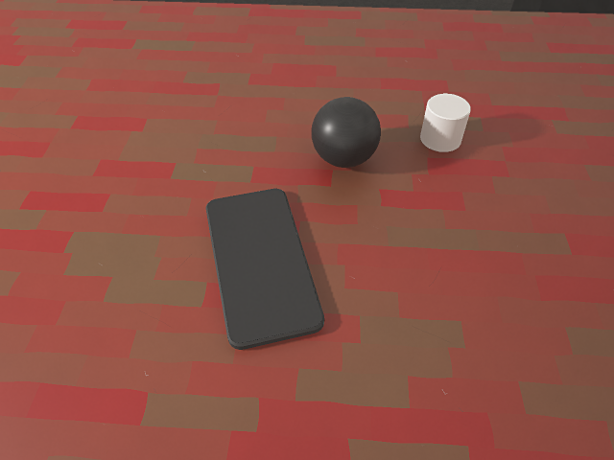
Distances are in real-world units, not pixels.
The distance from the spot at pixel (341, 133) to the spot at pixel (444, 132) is 0.114 meters.
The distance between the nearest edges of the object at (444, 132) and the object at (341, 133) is 0.053 meters.
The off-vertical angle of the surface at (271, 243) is 90°.
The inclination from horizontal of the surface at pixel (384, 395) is 0°.
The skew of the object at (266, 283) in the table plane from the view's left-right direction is 76°.
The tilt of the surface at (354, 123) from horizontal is 37°.
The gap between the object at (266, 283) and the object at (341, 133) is 0.050 meters.
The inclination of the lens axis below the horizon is 50°.
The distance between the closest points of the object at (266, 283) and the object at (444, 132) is 0.160 meters.
